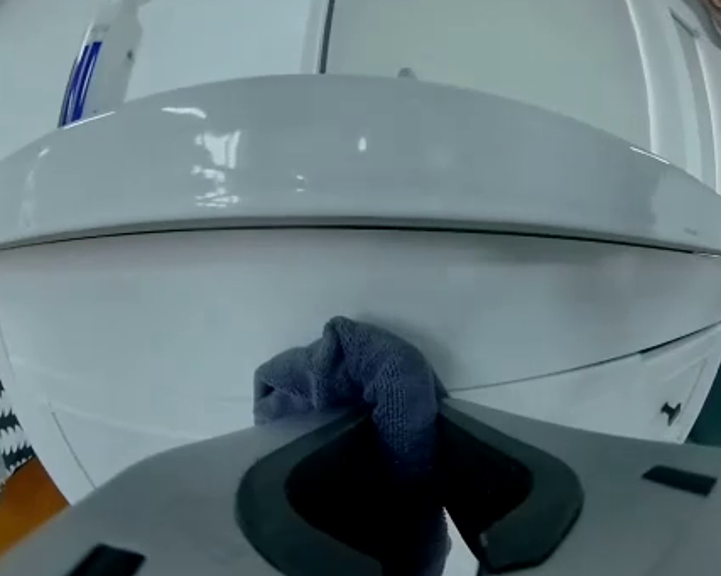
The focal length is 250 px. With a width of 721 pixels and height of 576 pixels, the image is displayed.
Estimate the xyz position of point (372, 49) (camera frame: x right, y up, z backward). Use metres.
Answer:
(0.013, 0.748, -0.620)

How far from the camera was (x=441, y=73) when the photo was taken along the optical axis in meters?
0.637

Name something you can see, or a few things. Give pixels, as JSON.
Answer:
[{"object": "small dark handle", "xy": [669, 412]}, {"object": "grey-blue cloth", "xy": [355, 365]}]

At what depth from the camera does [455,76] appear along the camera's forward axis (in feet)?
2.095

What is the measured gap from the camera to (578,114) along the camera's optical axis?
0.645 meters

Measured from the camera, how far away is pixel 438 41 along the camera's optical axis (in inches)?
23.84

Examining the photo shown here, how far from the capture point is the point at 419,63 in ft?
2.068

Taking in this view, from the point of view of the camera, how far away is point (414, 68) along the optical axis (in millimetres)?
635

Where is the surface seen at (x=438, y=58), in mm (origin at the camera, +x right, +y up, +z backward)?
(229, 748, -623)

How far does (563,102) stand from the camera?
2.094 ft

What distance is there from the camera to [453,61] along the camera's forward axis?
0.624 metres
